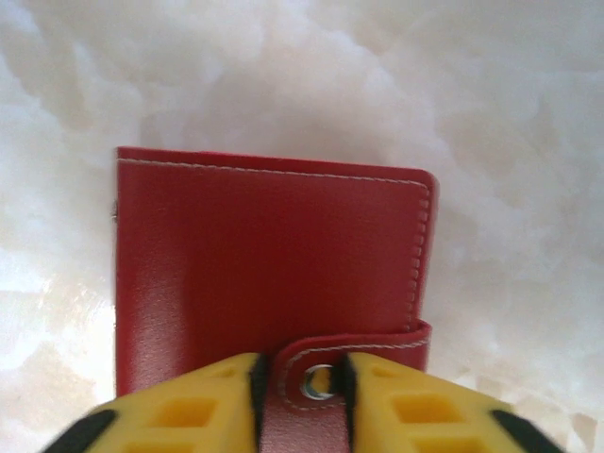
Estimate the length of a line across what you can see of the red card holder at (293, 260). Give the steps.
True span ~ 7.3 cm
Edge pixels: (116, 294), (418, 314)
Apparent span = sqrt((418 - 116)**2 + (314 - 294)**2) = 303 px
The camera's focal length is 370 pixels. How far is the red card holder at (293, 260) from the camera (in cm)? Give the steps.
Distance = focal length * true span / apparent span = 370 * 7.3 / 303 = 8.9 cm
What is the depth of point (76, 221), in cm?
10.1
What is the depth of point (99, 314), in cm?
10.5
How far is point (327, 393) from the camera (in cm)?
8.9
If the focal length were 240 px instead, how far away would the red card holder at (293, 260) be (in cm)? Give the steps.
Distance = focal length * true span / apparent span = 240 * 7.3 / 303 = 5.8 cm
